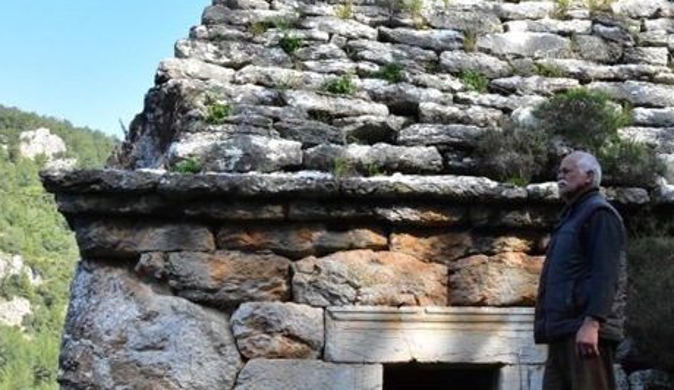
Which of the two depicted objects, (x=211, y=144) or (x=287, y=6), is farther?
(x=287, y=6)

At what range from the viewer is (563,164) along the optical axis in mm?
4790

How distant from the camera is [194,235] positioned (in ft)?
17.3

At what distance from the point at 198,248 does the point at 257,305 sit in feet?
1.38

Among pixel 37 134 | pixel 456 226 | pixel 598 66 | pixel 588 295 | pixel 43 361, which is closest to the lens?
pixel 588 295

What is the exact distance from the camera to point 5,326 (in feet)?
112

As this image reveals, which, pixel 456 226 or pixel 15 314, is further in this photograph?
pixel 15 314

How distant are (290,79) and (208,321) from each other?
1659mm

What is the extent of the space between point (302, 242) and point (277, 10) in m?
1.94

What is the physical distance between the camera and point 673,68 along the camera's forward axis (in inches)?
259

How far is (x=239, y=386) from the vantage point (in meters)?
5.05

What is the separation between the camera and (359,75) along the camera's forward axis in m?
6.23

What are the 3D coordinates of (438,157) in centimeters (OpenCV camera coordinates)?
(56, -20, 570)

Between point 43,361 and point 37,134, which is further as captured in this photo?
point 37,134

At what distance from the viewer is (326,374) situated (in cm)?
508

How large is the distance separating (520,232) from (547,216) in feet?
0.53

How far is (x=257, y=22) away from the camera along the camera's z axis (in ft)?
21.3

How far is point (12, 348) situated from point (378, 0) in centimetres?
2871

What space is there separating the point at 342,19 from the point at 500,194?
189cm

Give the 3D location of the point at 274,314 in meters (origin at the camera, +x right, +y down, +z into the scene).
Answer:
(-0.31, 0.59, 5.14)

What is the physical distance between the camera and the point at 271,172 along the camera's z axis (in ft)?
18.1

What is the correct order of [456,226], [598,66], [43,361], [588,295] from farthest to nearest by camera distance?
[43,361] > [598,66] > [456,226] > [588,295]

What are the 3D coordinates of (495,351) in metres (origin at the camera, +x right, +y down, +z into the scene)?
(0.80, 0.78, 5.21)
